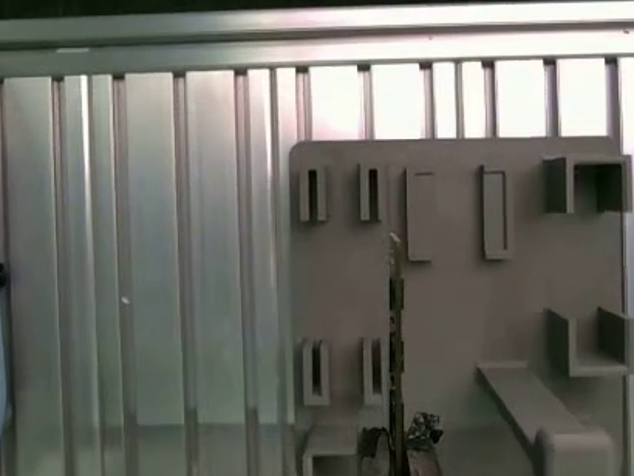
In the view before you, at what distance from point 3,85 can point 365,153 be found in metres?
0.24

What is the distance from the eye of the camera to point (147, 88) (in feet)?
1.29

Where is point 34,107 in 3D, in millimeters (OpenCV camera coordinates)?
(-181, -84, 399)

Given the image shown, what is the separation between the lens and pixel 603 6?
14.49 inches

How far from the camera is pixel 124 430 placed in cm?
41.0

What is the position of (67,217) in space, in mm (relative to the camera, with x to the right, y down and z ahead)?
(-160, -14, 403)

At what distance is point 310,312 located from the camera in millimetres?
389

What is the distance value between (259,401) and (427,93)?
22.4 centimetres

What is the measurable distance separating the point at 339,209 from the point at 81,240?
167 mm

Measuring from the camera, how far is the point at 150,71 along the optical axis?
1.290 ft

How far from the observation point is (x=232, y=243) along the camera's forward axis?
396mm

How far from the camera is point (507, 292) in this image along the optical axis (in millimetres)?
380

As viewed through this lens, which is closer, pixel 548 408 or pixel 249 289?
pixel 548 408

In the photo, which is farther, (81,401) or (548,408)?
(81,401)

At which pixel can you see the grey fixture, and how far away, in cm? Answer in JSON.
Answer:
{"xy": [512, 286], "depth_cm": 37.9}

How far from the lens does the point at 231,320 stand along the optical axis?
40.0cm

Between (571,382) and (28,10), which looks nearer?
(571,382)

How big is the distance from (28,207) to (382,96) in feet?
0.78
